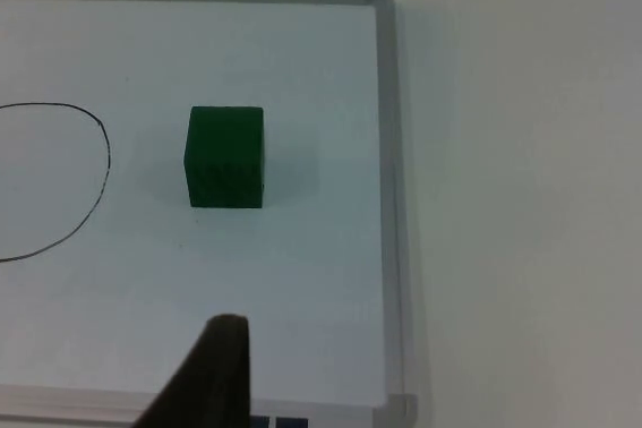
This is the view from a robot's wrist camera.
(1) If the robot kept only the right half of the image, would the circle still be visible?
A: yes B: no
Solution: B: no
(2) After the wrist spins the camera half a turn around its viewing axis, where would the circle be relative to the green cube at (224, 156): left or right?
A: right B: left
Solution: A: right
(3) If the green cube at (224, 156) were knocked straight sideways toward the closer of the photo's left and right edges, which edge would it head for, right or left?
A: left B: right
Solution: A: left
